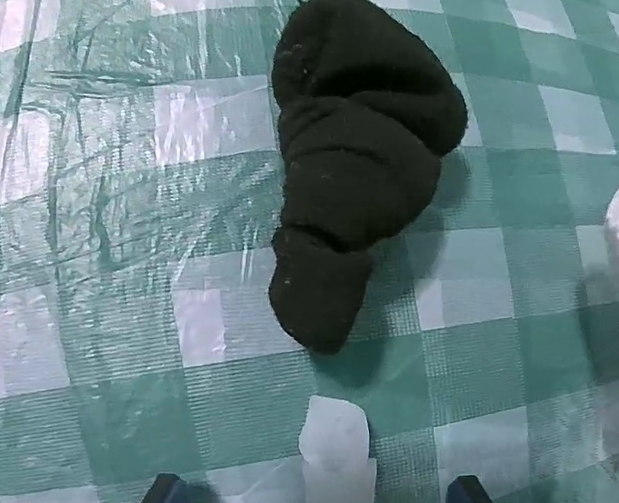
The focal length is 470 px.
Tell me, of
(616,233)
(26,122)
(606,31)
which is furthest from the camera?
(606,31)

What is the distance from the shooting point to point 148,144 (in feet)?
0.42

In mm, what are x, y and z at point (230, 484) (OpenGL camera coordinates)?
(-22, -62, -114)

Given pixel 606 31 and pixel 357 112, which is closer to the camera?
pixel 357 112

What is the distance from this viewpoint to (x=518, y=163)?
14.8 cm

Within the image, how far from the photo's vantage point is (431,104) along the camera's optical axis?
0.11 m

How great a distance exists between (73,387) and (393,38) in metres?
0.12

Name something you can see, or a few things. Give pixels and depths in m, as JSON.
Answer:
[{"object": "black sock", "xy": [359, 164], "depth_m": 0.103}, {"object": "checked tablecloth", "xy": [547, 95], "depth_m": 0.157}]

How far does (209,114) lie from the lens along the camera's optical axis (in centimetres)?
13.3

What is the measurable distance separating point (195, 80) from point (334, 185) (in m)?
0.07

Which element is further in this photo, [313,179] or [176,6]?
[176,6]

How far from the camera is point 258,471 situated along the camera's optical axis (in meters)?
0.12

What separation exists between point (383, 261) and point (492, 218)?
0.132 feet

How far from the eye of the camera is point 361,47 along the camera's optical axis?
10.4cm

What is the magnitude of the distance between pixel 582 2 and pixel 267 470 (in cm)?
23.8

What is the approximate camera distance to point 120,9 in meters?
0.14

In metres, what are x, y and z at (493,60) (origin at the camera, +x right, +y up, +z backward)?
(0.066, 0.074, -0.155)

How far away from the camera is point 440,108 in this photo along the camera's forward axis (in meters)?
0.11
